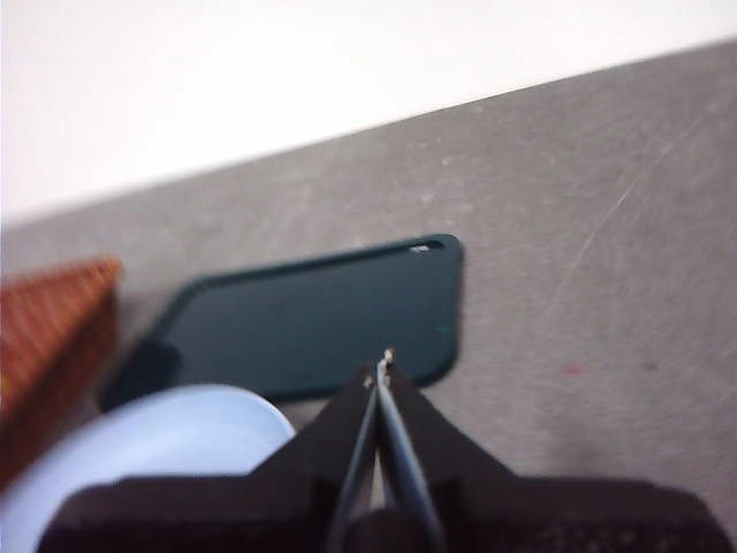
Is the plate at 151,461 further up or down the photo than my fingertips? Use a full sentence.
The plate at 151,461 is further down in the photo.

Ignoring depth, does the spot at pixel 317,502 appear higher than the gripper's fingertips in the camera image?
No.

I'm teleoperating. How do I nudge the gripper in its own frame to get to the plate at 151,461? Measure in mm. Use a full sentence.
In gripper coordinates, the offset from the fingertips to the plate at 151,461 is 138 mm to the left, 148 mm down and 151 mm forward.

